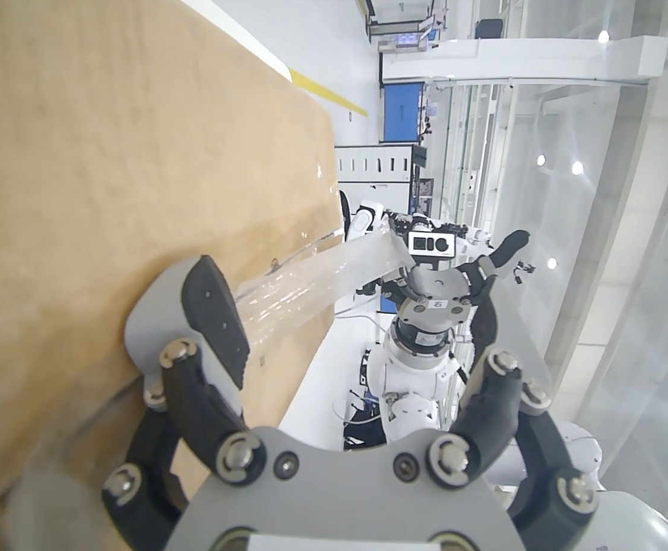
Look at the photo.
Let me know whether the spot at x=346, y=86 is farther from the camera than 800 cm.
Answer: Nope.
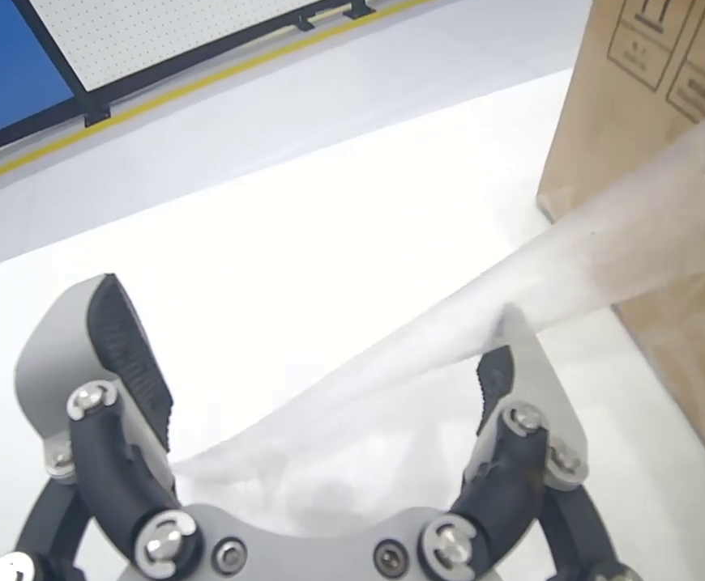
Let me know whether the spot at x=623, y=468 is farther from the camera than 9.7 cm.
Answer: Yep.
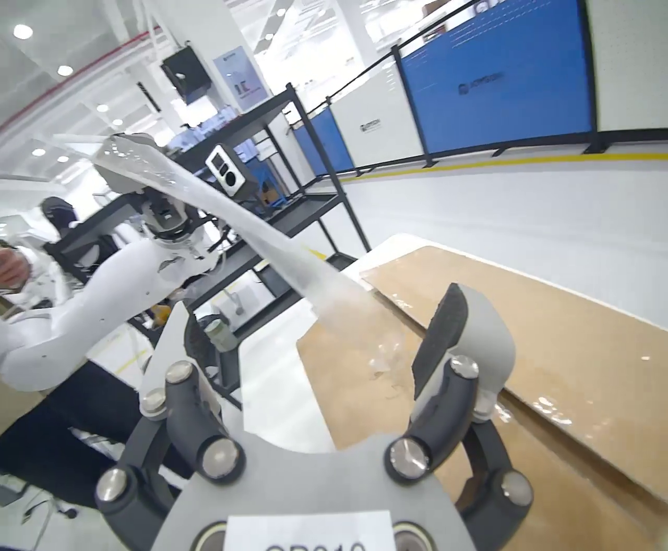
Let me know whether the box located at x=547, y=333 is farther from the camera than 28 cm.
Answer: Nope.
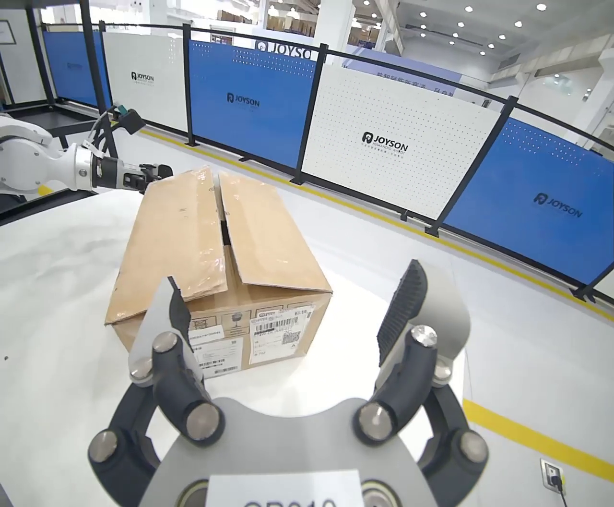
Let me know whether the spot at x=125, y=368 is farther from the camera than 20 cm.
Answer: Yep.
